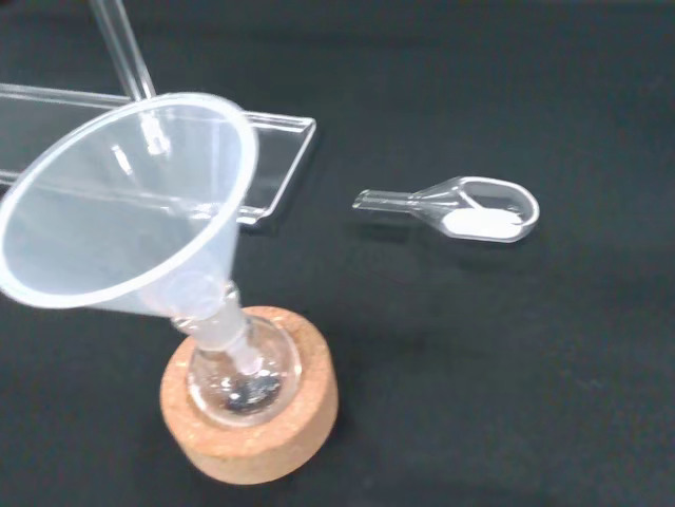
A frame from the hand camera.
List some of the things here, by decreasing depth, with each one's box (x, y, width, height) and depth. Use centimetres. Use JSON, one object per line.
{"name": "clear plastic tray", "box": [0, 83, 316, 143], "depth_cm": 49.0}
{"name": "glass weighing funnel", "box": [353, 176, 187, 67], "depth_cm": 37.3}
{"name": "white powder", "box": [442, 208, 80, 32], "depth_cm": 36.9}
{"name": "translucent plastic funnel", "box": [0, 93, 257, 226], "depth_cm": 24.2}

